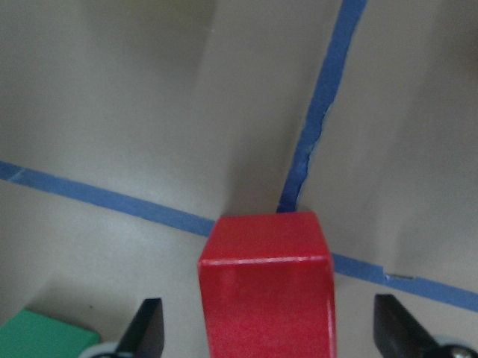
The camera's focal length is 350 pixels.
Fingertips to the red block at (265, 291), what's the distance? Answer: The red block at (265, 291) is 38 millimetres away.
